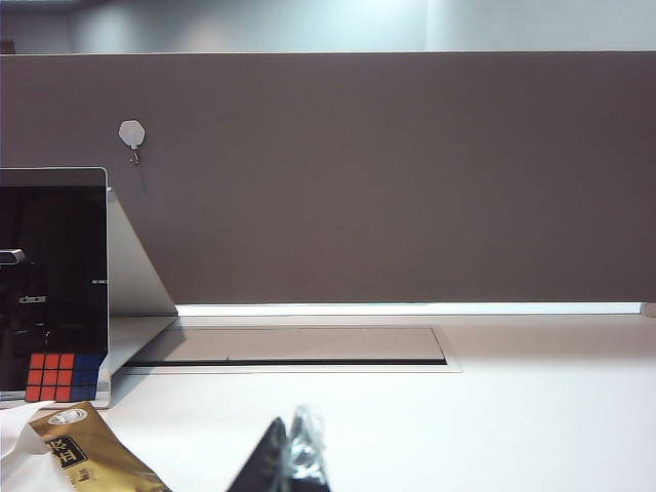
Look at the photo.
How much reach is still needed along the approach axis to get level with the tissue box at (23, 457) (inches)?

It's 4 in.

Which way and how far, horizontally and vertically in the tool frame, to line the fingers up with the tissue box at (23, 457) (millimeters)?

You'd move 181 mm to the left and 174 mm down.

